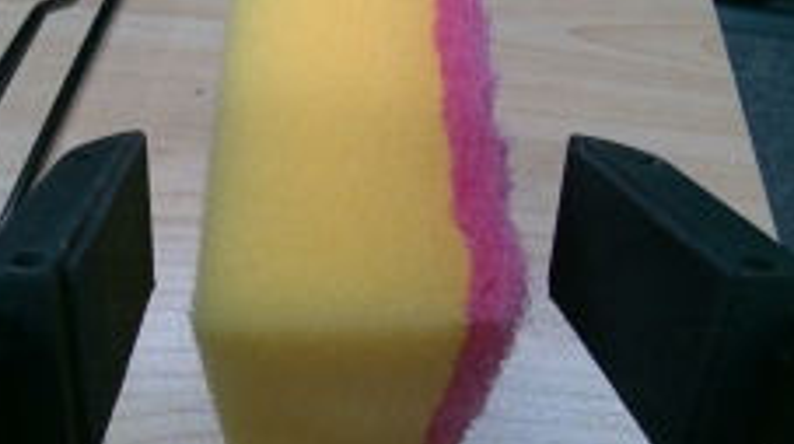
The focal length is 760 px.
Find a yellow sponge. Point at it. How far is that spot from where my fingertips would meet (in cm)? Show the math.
Where the fingertips would meet: at (352, 208), depth ~ 11.2 cm
Yellow sponge: at (334, 204), depth ~ 7.2 cm
Ahead = object depth - fingertip depth = 7.2 - 11.2 = -4.0 cm
Right of the fingertips ~ -0.5 cm
Down from the fingertips ~ -0.3 cm
Straight-line distance = sqrt(ahead**2 + right**2 + down**2) = sqrt((-4.0)**2 + (-0.5)**2 + (-0.3)**2) = 4.0 cm
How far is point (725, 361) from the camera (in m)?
0.071
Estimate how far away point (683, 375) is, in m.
0.076
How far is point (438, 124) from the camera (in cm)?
7.7
